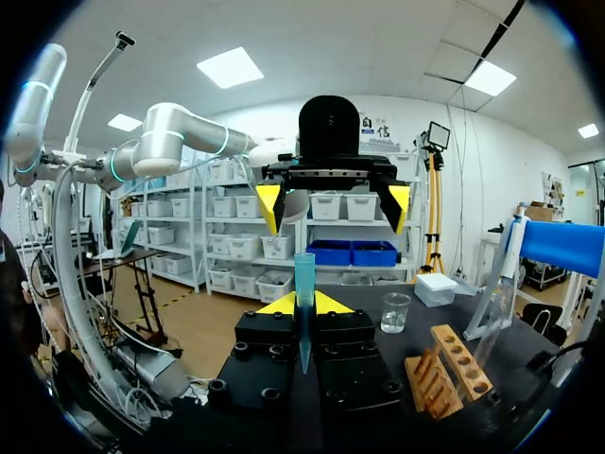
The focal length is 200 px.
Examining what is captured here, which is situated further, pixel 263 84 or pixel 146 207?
pixel 146 207

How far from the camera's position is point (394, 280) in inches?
82.96

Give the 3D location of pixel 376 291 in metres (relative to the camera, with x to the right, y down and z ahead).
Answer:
(0.245, 0.248, 0.636)

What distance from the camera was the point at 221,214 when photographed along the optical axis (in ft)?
7.070

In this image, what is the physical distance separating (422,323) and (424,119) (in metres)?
2.667

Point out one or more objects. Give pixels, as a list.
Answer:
- test tube (305, 277)

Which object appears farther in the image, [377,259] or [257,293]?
[257,293]

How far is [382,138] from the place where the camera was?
221.2 cm

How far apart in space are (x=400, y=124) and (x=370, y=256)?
174.9 cm

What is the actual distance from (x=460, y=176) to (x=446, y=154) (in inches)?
13.53

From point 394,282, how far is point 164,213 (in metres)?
3.130

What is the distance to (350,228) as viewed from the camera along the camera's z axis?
2329mm

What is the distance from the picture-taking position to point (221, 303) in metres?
1.962

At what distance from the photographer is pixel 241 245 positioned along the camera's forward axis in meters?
1.914

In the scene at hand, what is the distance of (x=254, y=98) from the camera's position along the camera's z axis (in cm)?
238.2

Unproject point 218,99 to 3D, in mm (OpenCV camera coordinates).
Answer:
(-1267, -1749, 2297)

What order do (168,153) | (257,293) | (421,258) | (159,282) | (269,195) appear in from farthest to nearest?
(159,282), (257,293), (421,258), (168,153), (269,195)

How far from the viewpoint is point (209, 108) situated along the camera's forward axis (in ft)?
8.150
